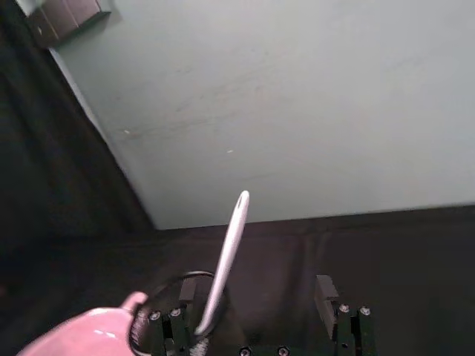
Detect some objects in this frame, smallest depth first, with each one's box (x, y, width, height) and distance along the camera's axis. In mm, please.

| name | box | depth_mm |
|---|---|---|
| white utensil handle | [194, 191, 55, 144] | 216 |
| pink bowl | [18, 292, 130, 64] | 337 |

